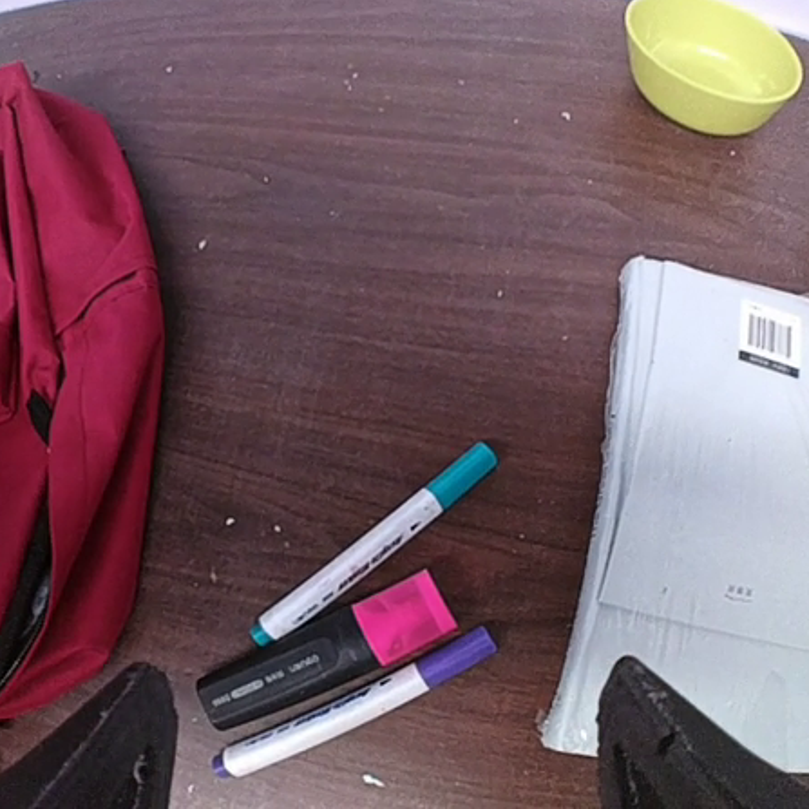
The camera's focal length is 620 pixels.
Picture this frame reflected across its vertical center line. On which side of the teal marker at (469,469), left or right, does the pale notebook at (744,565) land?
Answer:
left
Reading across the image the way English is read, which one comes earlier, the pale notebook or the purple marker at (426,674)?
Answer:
the purple marker
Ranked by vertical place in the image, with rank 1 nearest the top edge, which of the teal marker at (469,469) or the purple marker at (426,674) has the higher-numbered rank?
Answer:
the purple marker
